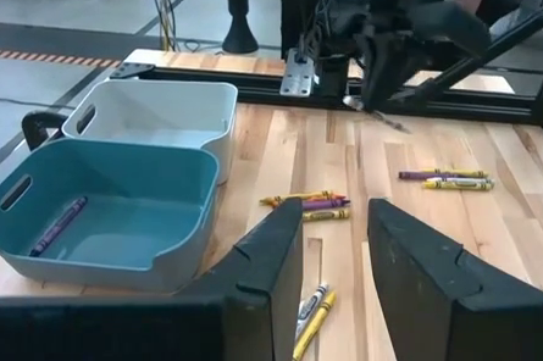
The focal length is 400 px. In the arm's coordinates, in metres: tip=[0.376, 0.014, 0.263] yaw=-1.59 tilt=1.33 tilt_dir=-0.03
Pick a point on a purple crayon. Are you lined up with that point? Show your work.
Purple crayon: at (56, 223)
Going straight down, the gripper lands: below the image
Error right in the image ≈ -0.268 m
Error up in the image ≈ 0.229 m
Image right, in the arm's axes = (cos(yaw), sin(yaw)) = (cos(-1.59), sin(-1.59)) = (-0.019, -1.000)
Image up, in the arm's axes = (-sin(yaw), cos(yaw)) = (1.000, -0.019)
Move = error right · image right + error up · image up = -0.268 · (-0.019, -1.000) + 0.229 · (1.000, -0.019) = (0.234, 0.264) m
Target = tip + move = (0.376, 0.014) + (0.234, 0.264) = (0.610, 0.278) m
Length of the move = √(0.234² + 0.264²) = 0.353 m
Lined up (within 0.02 m)? 0.353 ≥ 0.02, so no
